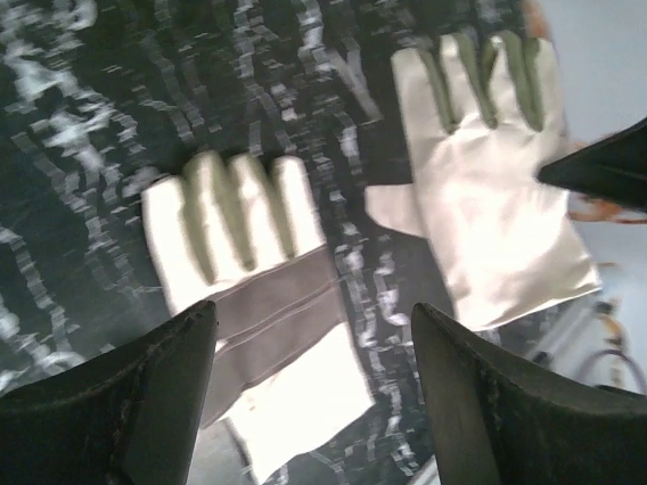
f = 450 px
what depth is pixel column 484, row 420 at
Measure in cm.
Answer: 8.6 centimeters
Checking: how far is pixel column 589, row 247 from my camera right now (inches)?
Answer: 29.6 inches
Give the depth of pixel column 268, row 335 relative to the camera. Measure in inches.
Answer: 13.5 inches
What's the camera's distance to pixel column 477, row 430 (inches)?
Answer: 3.5 inches
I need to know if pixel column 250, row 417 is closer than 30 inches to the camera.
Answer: Yes
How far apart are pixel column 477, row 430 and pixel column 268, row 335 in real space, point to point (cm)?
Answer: 26.8 centimeters
